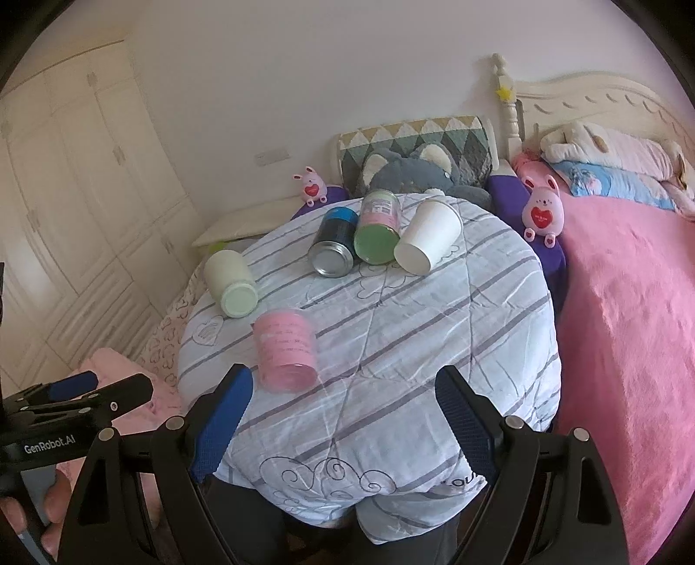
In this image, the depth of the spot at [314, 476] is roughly 0.190m.
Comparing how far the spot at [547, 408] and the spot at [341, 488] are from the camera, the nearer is the spot at [341, 488].
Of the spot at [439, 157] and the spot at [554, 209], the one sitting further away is the spot at [439, 157].
